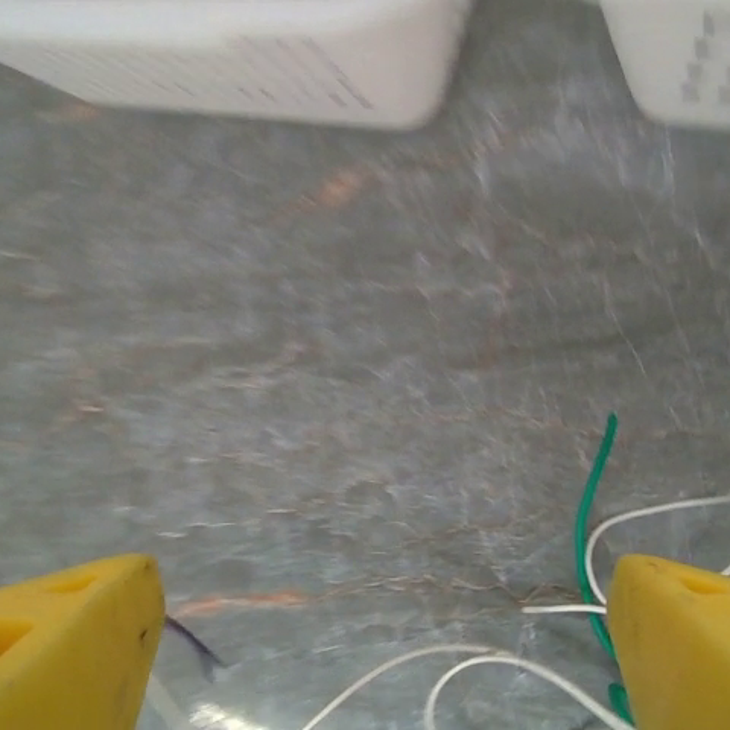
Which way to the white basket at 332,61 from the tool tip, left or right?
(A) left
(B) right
(A) left
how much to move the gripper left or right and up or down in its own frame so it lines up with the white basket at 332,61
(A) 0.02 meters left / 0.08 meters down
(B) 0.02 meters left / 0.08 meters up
(B) 0.02 meters left / 0.08 meters up
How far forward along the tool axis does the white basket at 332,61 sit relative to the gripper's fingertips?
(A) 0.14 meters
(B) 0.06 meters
(A) 0.14 meters
